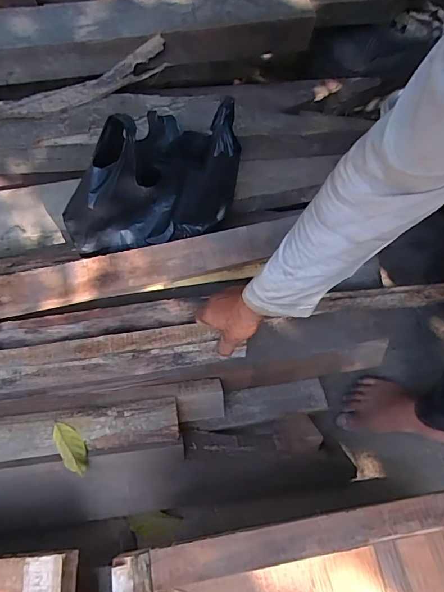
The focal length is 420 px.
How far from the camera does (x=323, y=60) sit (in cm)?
106.5

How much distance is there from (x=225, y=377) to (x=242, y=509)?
0.23 meters

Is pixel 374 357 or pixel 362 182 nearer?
pixel 362 182

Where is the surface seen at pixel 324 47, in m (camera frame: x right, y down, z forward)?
(0.256, -0.630, 1.034)

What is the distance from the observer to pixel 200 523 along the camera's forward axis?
2.533 feet

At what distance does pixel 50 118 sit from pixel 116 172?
0.956 ft

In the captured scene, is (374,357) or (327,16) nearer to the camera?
(374,357)

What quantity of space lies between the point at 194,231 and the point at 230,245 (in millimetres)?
81

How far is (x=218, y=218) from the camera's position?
0.75 metres

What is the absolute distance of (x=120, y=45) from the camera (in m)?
0.75

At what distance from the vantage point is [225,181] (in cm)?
67.7

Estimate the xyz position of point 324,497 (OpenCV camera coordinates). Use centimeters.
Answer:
(18.5, 36.5, 81.7)

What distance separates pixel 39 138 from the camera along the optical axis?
0.72 meters

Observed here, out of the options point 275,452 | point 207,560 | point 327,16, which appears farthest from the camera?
point 327,16

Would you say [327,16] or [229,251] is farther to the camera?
[327,16]

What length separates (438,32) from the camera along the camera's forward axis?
42.44 inches

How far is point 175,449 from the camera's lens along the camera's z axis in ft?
2.31

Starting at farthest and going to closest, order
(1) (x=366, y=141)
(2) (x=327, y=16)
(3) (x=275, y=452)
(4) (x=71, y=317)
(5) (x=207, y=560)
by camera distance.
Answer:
(2) (x=327, y=16)
(3) (x=275, y=452)
(4) (x=71, y=317)
(5) (x=207, y=560)
(1) (x=366, y=141)

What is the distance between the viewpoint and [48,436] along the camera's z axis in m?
0.67

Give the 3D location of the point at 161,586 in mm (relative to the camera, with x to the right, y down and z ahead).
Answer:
(-60, 279, 428)

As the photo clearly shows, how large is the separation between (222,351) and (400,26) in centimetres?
103.8

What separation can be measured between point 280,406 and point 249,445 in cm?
9.2

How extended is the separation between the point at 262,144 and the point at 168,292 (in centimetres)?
33.7
